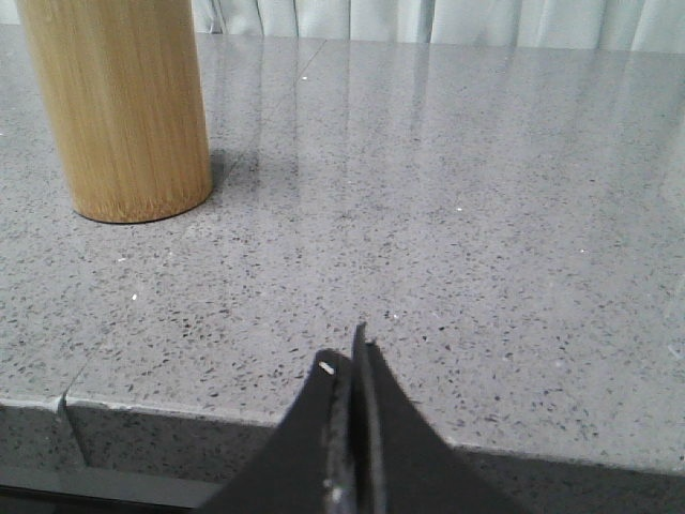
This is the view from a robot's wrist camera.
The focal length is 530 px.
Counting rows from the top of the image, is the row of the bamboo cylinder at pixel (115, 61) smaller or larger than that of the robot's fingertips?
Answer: Smaller.
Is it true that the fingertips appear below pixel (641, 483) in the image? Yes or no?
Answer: No.
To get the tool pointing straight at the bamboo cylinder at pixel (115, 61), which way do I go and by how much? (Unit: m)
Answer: left 0.108 and up 0.064
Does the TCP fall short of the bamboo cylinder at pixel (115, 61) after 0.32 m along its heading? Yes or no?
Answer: No.
